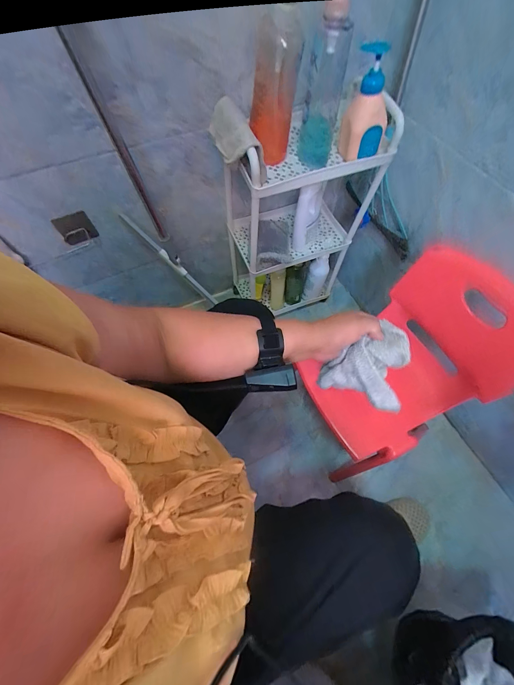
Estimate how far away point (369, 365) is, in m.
0.406
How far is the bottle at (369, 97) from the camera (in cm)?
48.1
